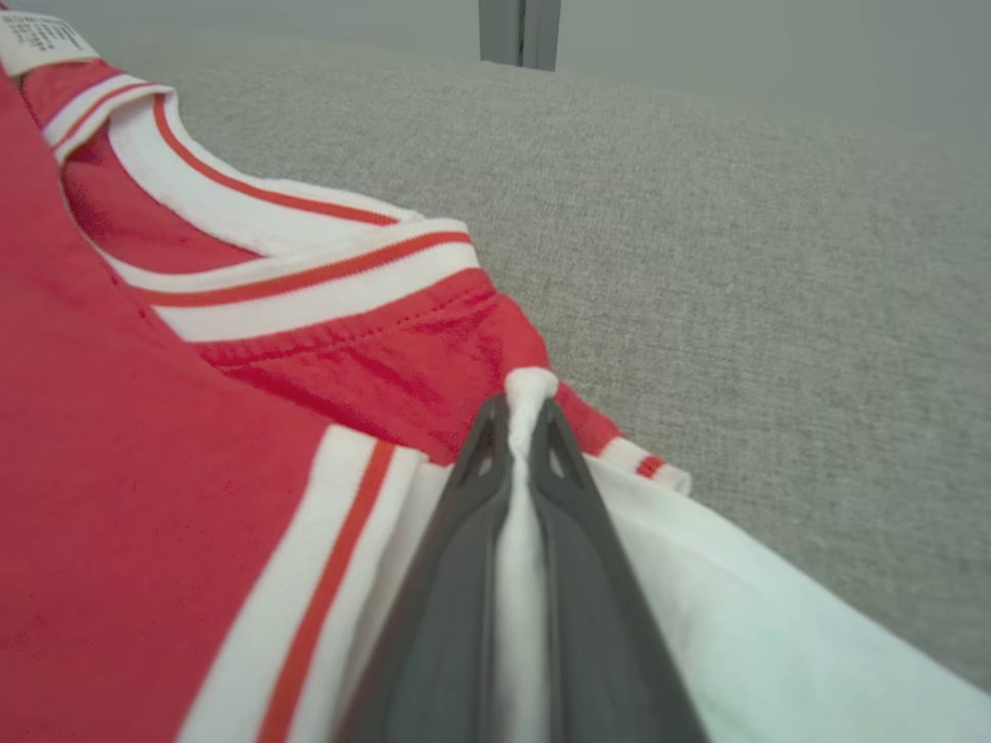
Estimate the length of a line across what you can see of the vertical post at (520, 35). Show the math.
True span ≈ 7.5 cm
Edge pixels: (479, 35), (557, 35)
Span in the image = 557 - 479 = 78 px
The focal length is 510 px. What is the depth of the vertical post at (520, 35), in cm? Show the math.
Distance from the camera = focal length × true span / span in the image = 510 × 7.5 / 78 = 49.0 cm
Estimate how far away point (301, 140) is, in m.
0.163
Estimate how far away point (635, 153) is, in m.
0.168
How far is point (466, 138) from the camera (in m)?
0.169
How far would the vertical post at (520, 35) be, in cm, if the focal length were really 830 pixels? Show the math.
Distance from the camera = focal length × true span / span in the image = 830 × 7.5 / 78 = 79.8 cm
